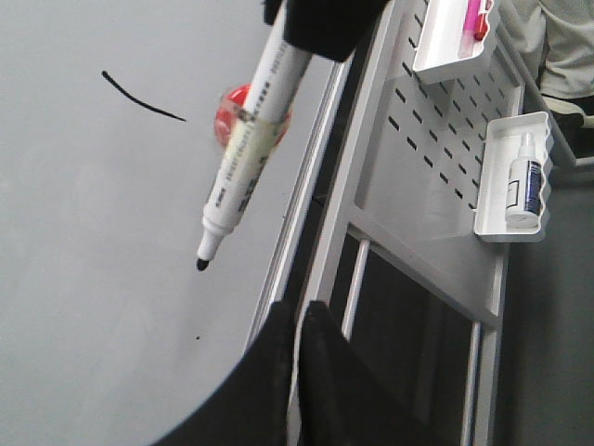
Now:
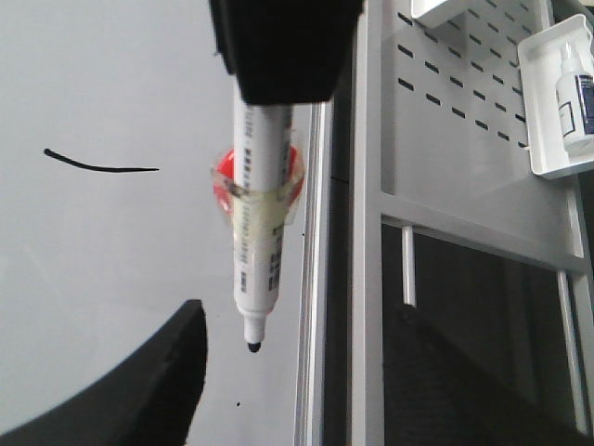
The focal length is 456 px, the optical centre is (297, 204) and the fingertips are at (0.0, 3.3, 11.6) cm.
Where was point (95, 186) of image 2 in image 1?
[130, 118]
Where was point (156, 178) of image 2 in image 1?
[181, 128]
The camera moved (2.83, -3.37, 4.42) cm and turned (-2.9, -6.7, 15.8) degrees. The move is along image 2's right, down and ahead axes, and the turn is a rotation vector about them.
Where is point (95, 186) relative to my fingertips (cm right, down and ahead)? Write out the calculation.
In image 1: (130, 118)
Lens distortion: small
Without the rotation = (130, 118) rotated by (2.9, 6.7, -15.8) degrees = (167, 138)
Parallax in x = 167 - 95 = 72 px
Pixels from centre = 167 - 297 = -130 px
Depth = (focal length · move right - pixels from centre · move ahead) / parallax = (456 · 2.83 - (-130) · 4.42) / 72 = (1290.48 - (-574.6)) / 72 = 1865.08 / 72 = 25.9 cm
Right of the camera = (x - centre x) · depth / focal length = (95 - 297) · 25.9 / 456 = -11.5 cm
Down from the camera = (y - centre y) · depth / focal length = (186 - 204) · 25.9 / 456 = -1.0 cm
From the fingertips = (right, down, depth) - fingertips = (-11.5, -1.0, 25.9) - (0.0, 3.3, 11.6) = (-11.5, -4.3, 14.3) cm
Between the fingers? no
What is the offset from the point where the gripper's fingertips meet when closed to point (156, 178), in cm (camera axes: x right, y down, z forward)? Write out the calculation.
In image 1: (181, 128)
Lens distortion: small
Without the rotation = (181, 128) rotated by (2.9, 6.7, -15.8) degrees = (216, 133)
Parallax in x = 216 - 156 = 60 px
Pixels from centre = 216 - 297 = -81 px
Depth = (focal length · move right - pixels from centre · move ahead) / parallax = (456 · 2.83 - (-81) · 4.42) / 60 = (1290.48 - (-358.02)) / 60 = 1648.5 / 60 = 27.5 cm
Right of the camera = (x - centre x) · depth / focal length = (156 - 297) · 27.5 / 456 = -8.5 cm
Down from the camera = (y - centre y) · depth / focal length = (178 - 204) · 27.5 / 456 = -1.6 cm
From the fingertips = (right, down, depth) - fingertips = (-8.5, -1.6, 27.5) - (0.0, 3.3, 11.6) = (-8.5, -4.9, 15.9) cm
Between the fingers? no
